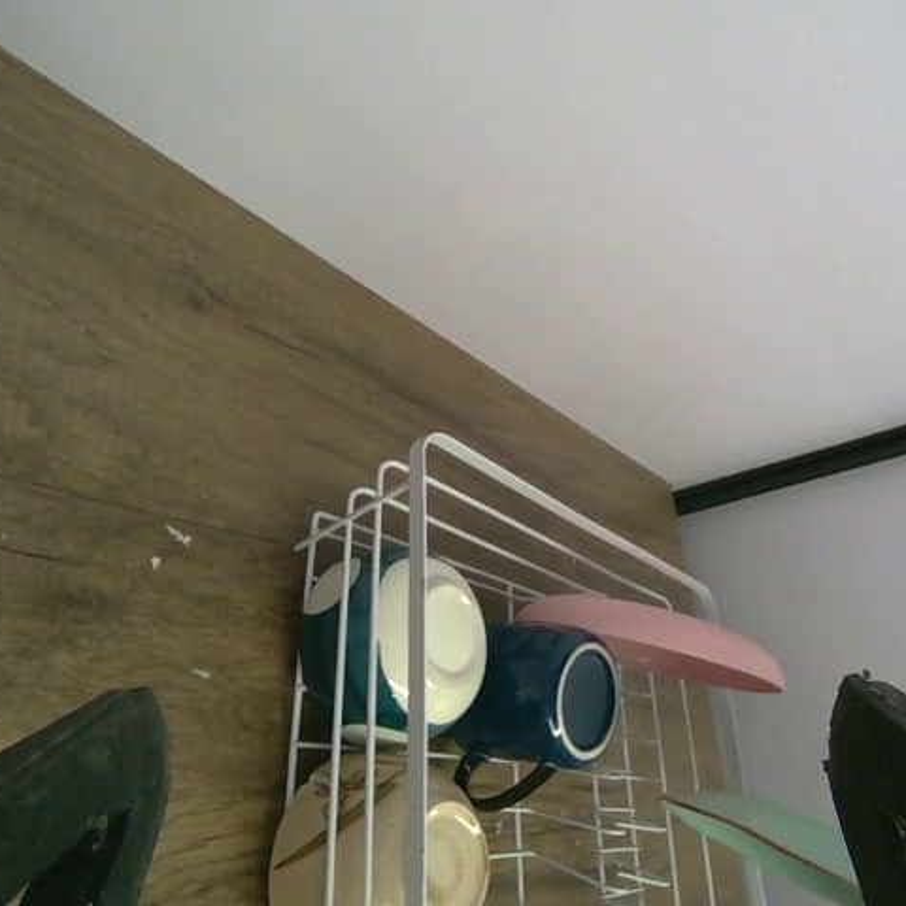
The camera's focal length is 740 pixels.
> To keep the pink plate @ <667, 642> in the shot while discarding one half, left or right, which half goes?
left
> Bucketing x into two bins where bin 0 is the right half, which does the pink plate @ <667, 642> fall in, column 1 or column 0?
column 0
